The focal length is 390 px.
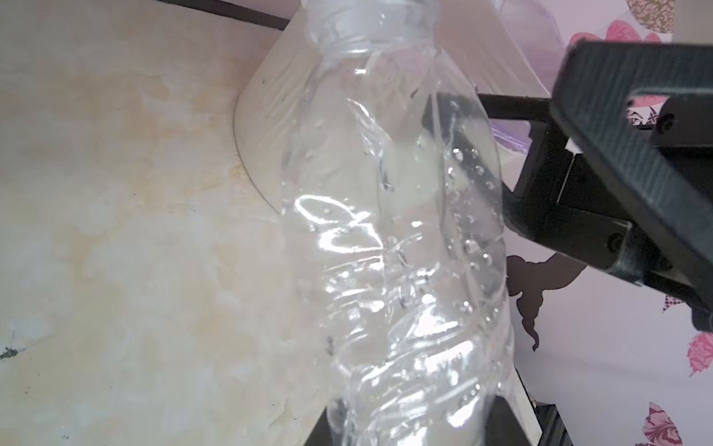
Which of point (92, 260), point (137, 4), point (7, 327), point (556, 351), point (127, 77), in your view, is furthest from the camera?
point (556, 351)

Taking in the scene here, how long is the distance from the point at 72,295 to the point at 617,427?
0.779m

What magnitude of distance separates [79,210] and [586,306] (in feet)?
2.263

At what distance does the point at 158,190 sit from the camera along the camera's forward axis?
0.370 meters

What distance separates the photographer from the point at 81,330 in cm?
30.3

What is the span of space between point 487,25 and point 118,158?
1.035 ft

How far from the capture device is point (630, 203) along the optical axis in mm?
76

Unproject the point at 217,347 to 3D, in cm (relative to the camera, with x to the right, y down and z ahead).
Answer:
(-11.3, 9.7, 35.5)

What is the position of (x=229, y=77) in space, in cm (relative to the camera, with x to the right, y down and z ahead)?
(-14.2, -15.9, 46.7)

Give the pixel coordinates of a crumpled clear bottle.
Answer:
(391, 244)

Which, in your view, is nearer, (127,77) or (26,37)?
(26,37)

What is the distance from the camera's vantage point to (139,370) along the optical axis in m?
0.315

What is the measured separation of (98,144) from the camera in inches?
13.85

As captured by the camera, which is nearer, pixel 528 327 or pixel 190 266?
pixel 190 266

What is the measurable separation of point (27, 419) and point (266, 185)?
0.234 meters

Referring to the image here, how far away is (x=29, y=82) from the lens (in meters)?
0.336

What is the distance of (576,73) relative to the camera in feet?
0.231

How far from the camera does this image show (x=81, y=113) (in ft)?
1.153
